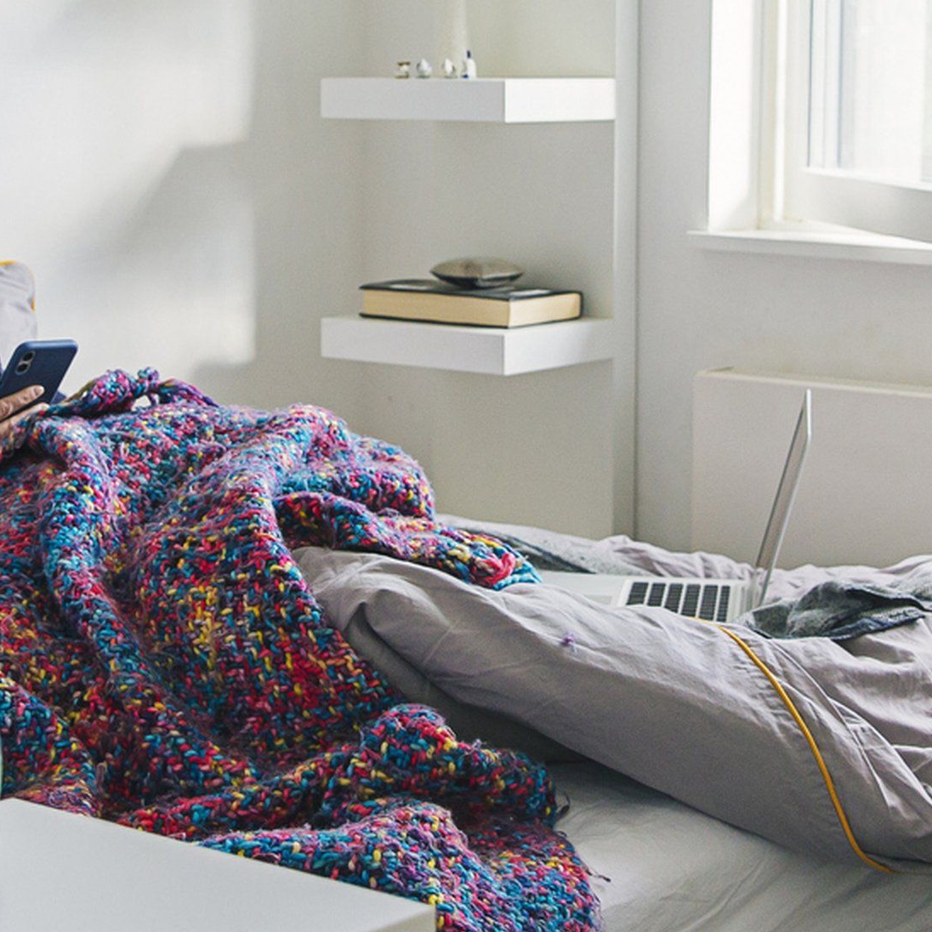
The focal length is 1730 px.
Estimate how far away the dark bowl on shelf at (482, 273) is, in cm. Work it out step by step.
Edge pixels: (429, 272), (524, 272)
True span ≈ 15.3 cm
Span in pixels = 524 − 429 = 95 px
Distance = focal length × true span ÷ span in pixels = 1730 × 15.3 ÷ 95 = 278.6 cm
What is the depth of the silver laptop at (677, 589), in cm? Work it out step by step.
Edge pixels: (543, 581), (812, 397)
True span ≈ 36.7 cm
Span in pixels = √((812 − 543)² + (581 − 397)²) = 326 px
Distance = focal length × true span ÷ span in pixels = 1730 × 36.7 ÷ 326 = 194.8 cm
